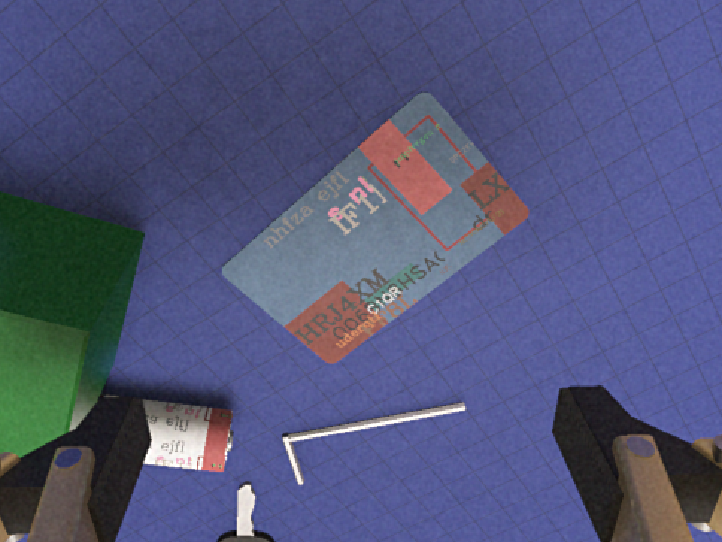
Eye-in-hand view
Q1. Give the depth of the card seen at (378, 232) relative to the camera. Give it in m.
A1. 0.185 m.

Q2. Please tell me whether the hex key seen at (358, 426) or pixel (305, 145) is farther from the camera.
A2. The hex key seen at (358, 426).

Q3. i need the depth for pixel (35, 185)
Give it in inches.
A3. 6.7 in.

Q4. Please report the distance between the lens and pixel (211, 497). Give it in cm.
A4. 24.1 cm.

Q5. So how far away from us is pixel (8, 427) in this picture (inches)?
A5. 5.7 in.

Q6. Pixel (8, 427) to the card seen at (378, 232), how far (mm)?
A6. 114 mm.

